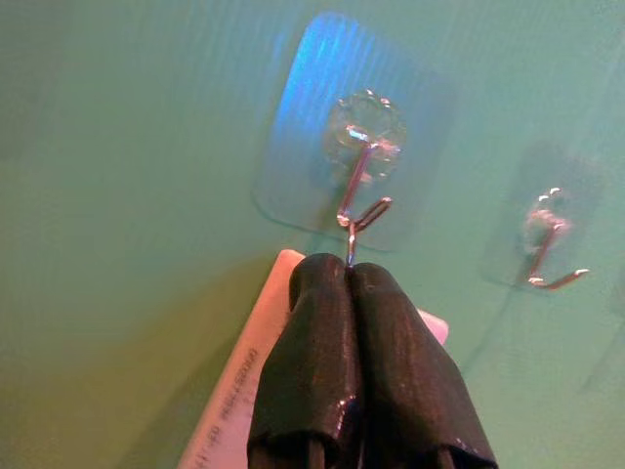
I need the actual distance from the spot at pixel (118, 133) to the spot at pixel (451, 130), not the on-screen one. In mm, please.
101
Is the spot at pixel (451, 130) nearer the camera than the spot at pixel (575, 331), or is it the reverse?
spot at pixel (451, 130)
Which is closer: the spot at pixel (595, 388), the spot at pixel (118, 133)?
spot at pixel (118, 133)
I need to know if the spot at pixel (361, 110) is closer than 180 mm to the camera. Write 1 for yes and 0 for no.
1
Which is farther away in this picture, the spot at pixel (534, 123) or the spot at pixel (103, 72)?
spot at pixel (534, 123)
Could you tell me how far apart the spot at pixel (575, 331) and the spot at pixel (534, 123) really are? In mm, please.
112
